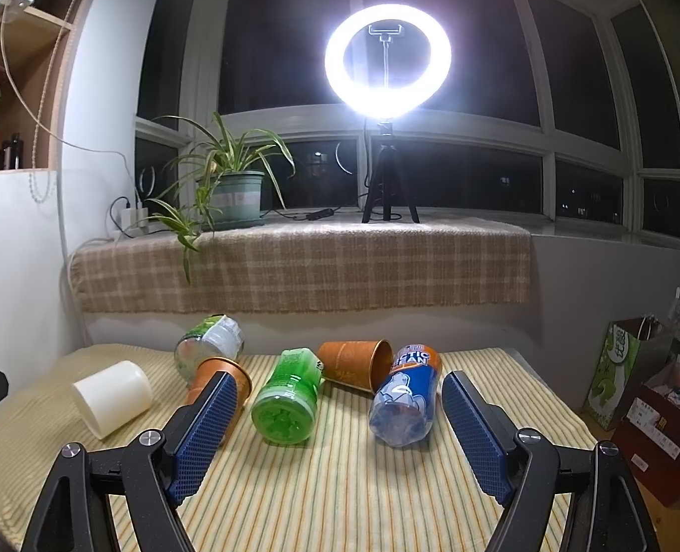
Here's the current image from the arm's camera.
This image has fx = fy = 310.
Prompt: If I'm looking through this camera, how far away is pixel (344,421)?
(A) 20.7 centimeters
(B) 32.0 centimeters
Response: (B) 32.0 centimeters

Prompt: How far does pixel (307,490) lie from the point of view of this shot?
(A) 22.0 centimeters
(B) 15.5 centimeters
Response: (A) 22.0 centimeters

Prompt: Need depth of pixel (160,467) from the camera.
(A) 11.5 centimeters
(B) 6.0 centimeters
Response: (B) 6.0 centimeters

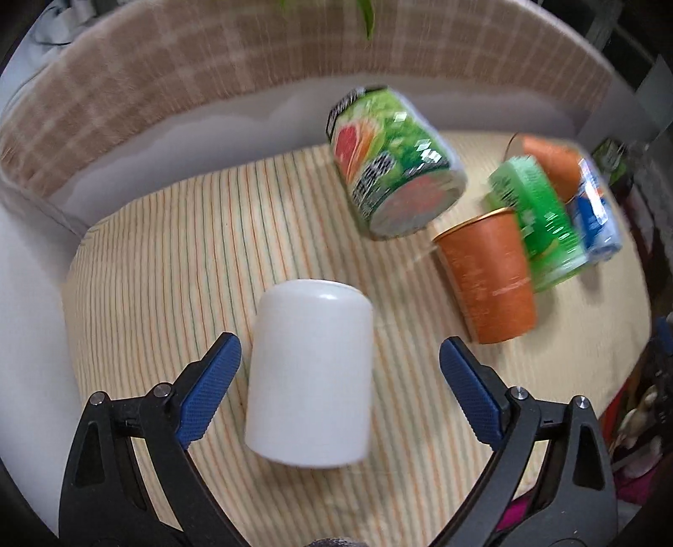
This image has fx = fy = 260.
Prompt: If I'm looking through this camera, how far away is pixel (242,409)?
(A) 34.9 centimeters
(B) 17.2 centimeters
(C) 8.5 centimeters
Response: (B) 17.2 centimeters

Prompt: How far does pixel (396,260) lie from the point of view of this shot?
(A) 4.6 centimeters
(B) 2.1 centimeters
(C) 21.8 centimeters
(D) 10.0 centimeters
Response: (C) 21.8 centimeters

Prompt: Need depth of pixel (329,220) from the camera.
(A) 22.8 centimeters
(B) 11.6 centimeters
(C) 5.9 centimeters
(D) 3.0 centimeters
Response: (A) 22.8 centimeters

